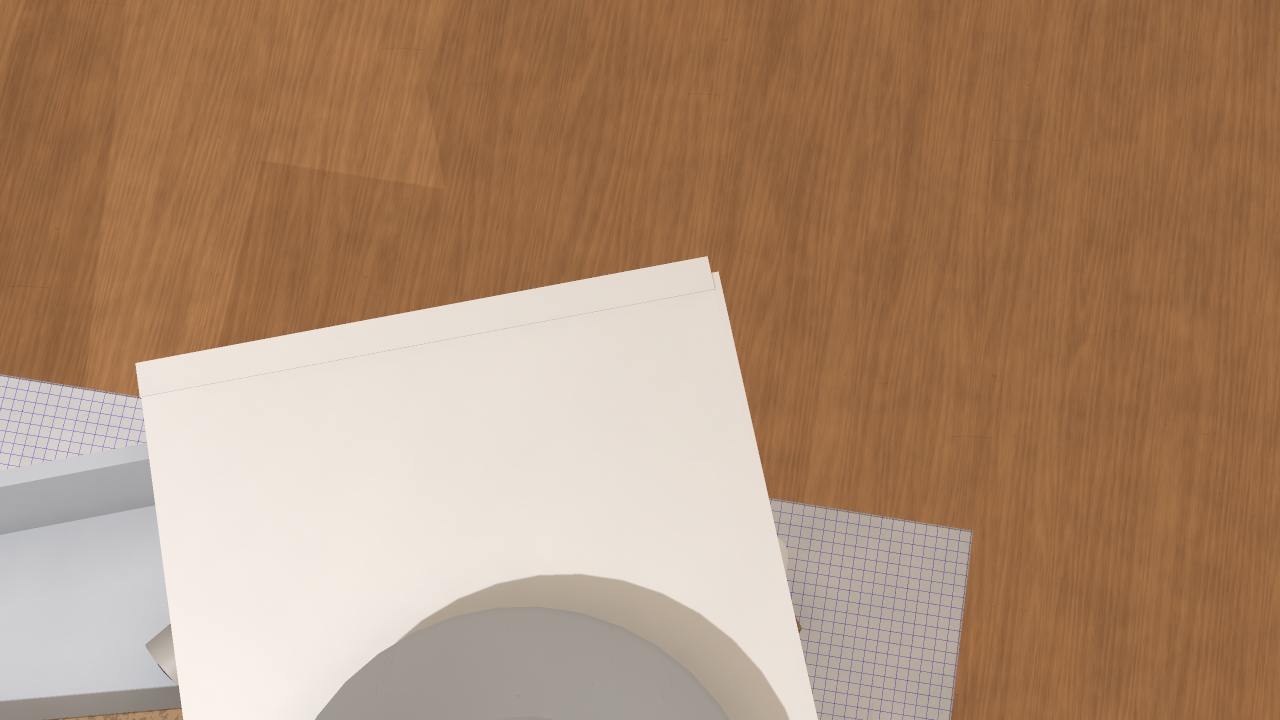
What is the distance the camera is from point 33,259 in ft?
7.259

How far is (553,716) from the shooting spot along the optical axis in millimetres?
850

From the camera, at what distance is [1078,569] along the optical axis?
6.936 feet

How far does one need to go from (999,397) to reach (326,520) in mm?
1398

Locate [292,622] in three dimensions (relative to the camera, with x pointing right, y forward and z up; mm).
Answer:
(-154, 866, -116)

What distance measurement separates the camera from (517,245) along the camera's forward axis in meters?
2.219

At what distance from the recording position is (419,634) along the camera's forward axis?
0.841 metres

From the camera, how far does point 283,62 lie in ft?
7.489

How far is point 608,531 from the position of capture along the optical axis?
0.878 meters

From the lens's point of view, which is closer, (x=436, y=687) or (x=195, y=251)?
(x=436, y=687)

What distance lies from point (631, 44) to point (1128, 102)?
1.910 ft

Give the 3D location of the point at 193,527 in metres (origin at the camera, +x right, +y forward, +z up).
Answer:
(-0.201, 0.878, -0.075)

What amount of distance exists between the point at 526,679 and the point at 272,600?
12.0 cm

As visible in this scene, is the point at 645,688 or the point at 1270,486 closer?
the point at 645,688

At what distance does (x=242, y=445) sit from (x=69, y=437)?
23.72 inches

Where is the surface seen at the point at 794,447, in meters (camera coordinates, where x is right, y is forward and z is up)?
(0.170, 2.152, -0.096)

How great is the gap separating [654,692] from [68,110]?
5.353 feet

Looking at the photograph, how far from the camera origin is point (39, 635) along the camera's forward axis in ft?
3.251

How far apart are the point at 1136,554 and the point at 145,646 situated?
1.379 meters

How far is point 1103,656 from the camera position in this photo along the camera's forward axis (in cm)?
208.7

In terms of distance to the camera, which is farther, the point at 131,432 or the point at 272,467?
the point at 131,432

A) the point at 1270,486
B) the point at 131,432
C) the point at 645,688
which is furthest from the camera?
the point at 1270,486

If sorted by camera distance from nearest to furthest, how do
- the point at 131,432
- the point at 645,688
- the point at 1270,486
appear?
the point at 645,688 → the point at 131,432 → the point at 1270,486
